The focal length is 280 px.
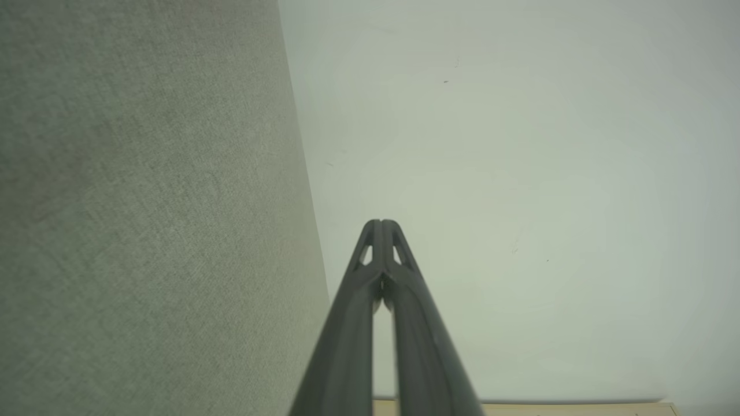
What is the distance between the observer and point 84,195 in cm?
11.6

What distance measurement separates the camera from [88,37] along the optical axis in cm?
11.3

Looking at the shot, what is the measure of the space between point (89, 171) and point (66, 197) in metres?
0.015

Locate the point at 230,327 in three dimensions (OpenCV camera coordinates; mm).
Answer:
(-114, 88, 225)

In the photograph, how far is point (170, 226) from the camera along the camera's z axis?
0.162m

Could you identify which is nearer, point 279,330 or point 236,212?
point 236,212

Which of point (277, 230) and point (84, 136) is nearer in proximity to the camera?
point (84, 136)

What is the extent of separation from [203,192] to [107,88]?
0.078 metres

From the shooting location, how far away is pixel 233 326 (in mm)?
228

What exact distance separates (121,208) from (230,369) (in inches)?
6.34

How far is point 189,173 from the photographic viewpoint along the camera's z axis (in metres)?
0.176

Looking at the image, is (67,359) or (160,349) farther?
(160,349)

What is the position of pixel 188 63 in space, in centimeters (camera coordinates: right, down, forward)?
(-11.5, -9.9, 17.2)

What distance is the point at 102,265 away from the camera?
0.124m

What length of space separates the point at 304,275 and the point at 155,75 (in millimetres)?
318

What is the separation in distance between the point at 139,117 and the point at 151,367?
0.138 m

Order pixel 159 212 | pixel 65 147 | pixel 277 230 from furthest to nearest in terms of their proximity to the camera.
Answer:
pixel 277 230, pixel 159 212, pixel 65 147

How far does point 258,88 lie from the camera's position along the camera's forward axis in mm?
265

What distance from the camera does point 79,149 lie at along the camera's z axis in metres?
0.113

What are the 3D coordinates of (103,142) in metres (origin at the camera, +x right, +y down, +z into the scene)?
(-0.122, -0.036, 0.123)

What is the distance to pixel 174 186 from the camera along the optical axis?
0.540ft

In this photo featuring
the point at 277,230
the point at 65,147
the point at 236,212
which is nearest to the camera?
the point at 65,147

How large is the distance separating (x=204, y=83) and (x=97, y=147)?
0.091 meters
